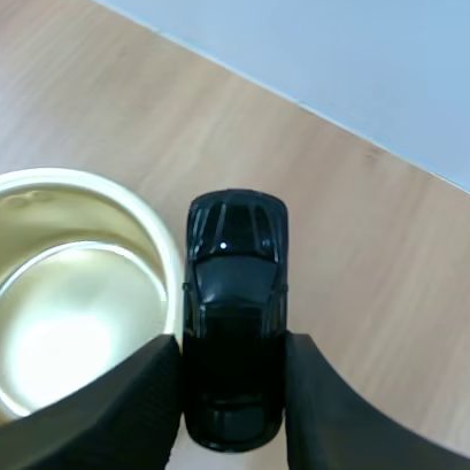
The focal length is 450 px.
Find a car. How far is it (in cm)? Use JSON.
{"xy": [236, 287], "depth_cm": 11.0}
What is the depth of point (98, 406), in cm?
7.6
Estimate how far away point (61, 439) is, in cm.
6.2
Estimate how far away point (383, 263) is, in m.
0.314
